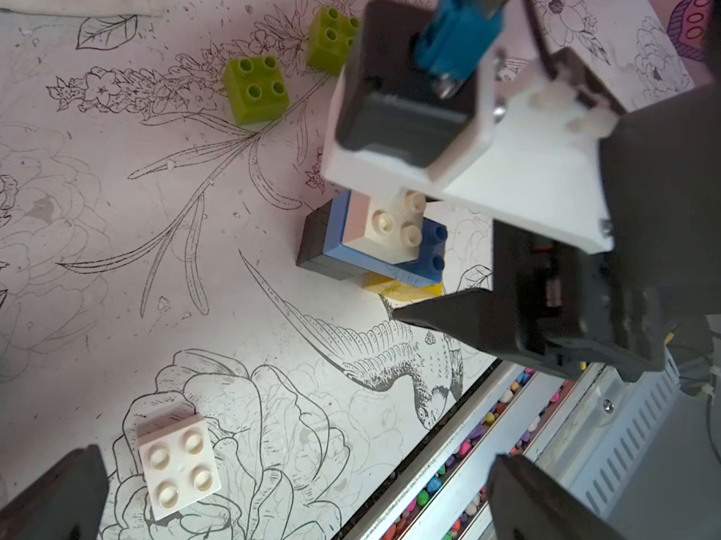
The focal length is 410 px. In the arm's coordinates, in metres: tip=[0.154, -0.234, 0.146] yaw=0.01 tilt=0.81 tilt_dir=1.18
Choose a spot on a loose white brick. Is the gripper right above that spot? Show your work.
Loose white brick: at (176, 467)
Spot straight below the gripper: (205, 413)
Error right in the image ≈ -0.015 m
Error up in the image ≈ -0.021 m
Image right, in the arm's axes = (cos(yaw), sin(yaw)) = (cos(0.01), sin(0.01)) = (1.000, 0.010)
Image up, in the arm's axes = (-sin(yaw), cos(yaw)) = (-0.010, 1.000)
Move = error right · image right + error up · image up = -0.015 · (1.000, 0.010) + (-0.021) · (-0.010, 1.000) = (-0.015, -0.021) m
Target = tip + move = (0.154, -0.234) + (-0.015, -0.021) = (0.139, -0.255) m
Distance to move = √((-0.015)² + (-0.021)²) = 0.026 m
Lined up (within 0.02 m)? 0.026 ≥ 0.02, so no
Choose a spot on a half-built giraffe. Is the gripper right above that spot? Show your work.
Half-built giraffe: at (393, 240)
Spot straight below the gripper: (205, 413)
Error right in the image ≈ 0.070 m
Error up in the image ≈ 0.074 m
Image right, in the arm's axes = (cos(yaw), sin(yaw)) = (cos(0.01), sin(0.01)) = (1.000, 0.010)
Image up, in the arm's axes = (-sin(yaw), cos(yaw)) = (-0.010, 1.000)
Move = error right · image right + error up · image up = 0.070 · (1.000, 0.010) + 0.074 · (-0.010, 1.000) = (0.069, 0.075) m
Target = tip + move = (0.154, -0.234) + (0.069, 0.075) = (0.223, -0.159) m
Distance to move = √(0.069² + 0.075²) = 0.102 m
Lined up (within 0.02 m)? 0.102 ≥ 0.02, so no
